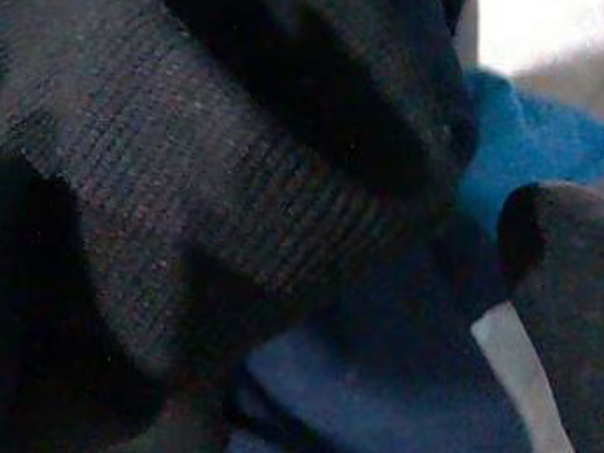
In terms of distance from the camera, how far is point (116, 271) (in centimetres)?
8.5

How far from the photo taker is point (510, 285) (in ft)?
0.330

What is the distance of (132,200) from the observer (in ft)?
0.270

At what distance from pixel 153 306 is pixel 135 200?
0.013 metres

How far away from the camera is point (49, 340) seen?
0.086m

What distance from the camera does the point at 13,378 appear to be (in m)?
0.081

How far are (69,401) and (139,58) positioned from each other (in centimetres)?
4.4

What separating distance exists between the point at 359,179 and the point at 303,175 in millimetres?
13

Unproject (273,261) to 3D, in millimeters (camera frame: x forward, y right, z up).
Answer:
(78, -3, -4)

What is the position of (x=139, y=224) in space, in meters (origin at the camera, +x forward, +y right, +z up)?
(0.082, -0.019, 0.000)

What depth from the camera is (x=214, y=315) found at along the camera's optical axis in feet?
0.271

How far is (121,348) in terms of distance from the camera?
8.7 cm

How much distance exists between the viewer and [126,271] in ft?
0.276

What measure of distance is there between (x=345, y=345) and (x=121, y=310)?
0.175 feet

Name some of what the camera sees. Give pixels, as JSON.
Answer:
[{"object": "blue cloth", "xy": [519, 149]}]
